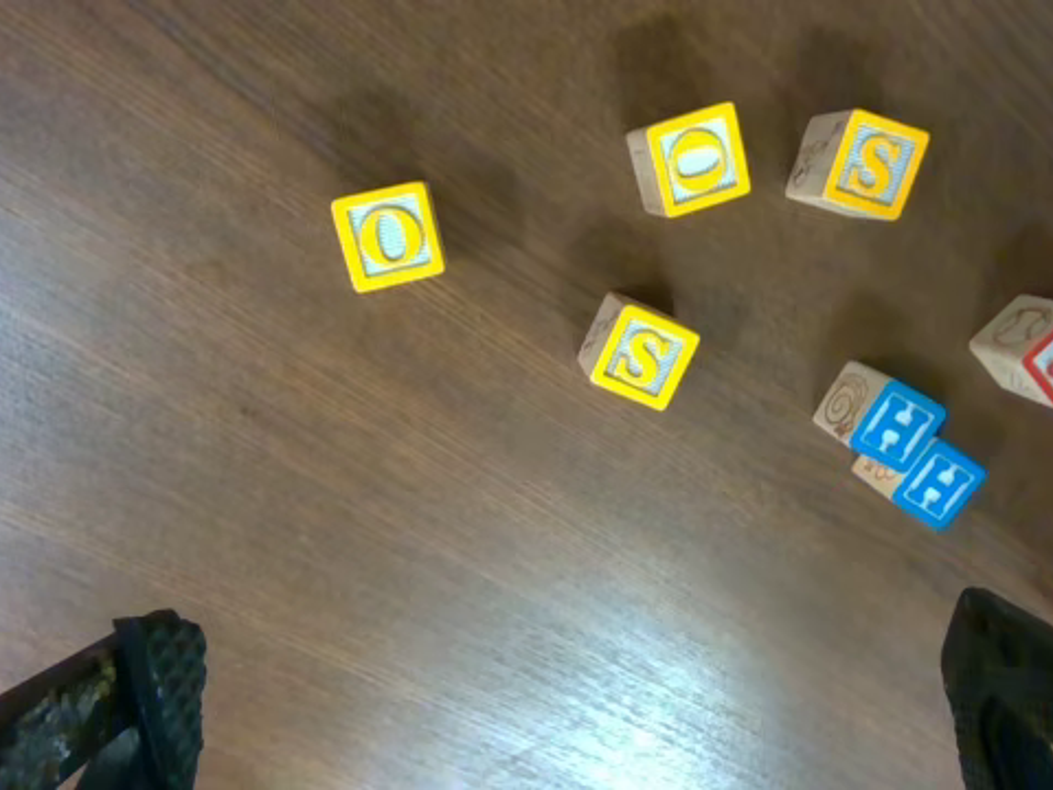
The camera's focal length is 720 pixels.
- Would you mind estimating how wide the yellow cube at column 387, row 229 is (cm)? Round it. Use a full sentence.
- The yellow cube at column 387, row 229 has a width of 3 centimeters.
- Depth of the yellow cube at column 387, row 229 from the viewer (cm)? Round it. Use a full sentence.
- In this image, the depth of the yellow cube at column 387, row 229 is roughly 23 centimeters.
